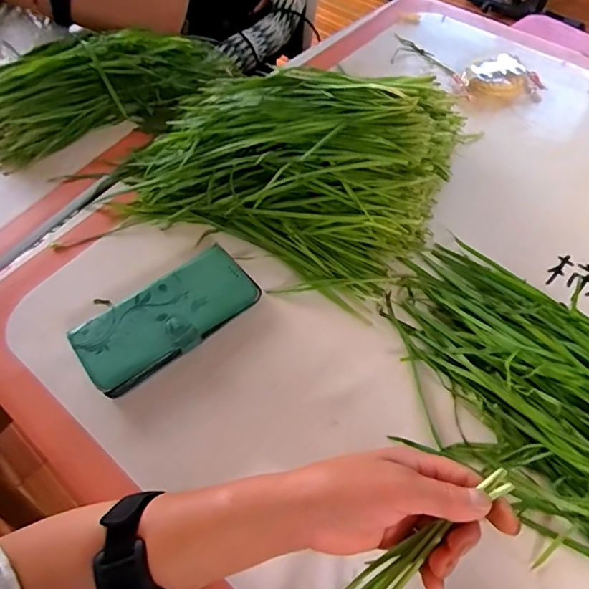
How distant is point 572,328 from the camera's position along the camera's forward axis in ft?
1.37

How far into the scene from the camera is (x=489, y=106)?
62.5 cm

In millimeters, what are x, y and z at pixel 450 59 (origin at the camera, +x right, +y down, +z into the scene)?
(215, -324, 697)

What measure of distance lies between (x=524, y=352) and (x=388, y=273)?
13.6cm

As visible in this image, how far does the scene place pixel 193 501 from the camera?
0.33 m

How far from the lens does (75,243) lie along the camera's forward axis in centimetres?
51.8

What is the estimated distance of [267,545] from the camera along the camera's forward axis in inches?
12.41

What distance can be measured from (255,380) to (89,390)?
0.14 meters

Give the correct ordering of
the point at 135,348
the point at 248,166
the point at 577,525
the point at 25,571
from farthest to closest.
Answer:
the point at 248,166
the point at 135,348
the point at 577,525
the point at 25,571

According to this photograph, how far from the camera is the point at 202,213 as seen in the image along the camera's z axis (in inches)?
20.49

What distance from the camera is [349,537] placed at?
0.30 m

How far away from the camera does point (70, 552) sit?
32.4 cm

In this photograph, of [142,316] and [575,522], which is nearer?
[575,522]

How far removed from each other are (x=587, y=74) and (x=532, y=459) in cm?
54.0

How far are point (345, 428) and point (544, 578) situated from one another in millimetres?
168

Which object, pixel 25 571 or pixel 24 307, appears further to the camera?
pixel 24 307

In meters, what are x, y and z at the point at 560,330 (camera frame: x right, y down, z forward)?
(0.222, 0.030, 0.422)

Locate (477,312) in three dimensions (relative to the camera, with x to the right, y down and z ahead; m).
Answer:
(0.162, 0.016, 0.446)

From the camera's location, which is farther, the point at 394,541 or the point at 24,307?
the point at 24,307

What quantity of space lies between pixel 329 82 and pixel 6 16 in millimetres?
597

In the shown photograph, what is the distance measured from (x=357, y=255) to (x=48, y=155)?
38.6 centimetres

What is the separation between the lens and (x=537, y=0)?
193.5cm

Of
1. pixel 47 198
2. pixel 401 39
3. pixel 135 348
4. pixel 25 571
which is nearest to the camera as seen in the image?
pixel 25 571
